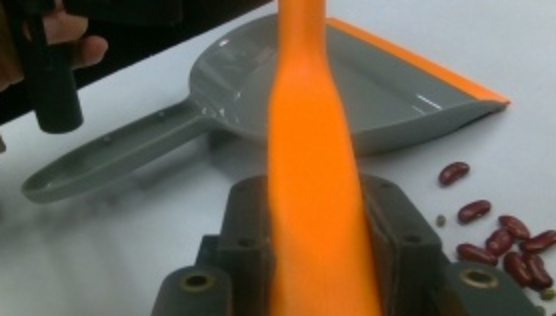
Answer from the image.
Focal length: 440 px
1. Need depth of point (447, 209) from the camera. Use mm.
200 mm
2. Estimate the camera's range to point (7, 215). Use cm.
27.1 cm
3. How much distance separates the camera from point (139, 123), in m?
0.247 m
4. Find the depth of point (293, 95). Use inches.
4.1 in
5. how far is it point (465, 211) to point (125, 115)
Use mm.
251 mm
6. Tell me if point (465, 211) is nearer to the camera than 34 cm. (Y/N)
Y
